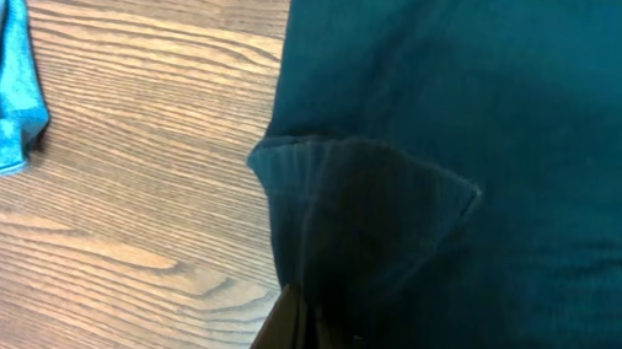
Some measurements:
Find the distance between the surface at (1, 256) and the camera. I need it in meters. 0.325 meters
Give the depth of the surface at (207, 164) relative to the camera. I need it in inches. 10.5 inches
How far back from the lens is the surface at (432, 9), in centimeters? 21.4 centimeters
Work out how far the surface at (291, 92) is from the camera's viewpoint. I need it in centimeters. 23.8 centimeters
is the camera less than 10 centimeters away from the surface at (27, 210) no
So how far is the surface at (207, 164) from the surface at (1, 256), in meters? 0.205 meters
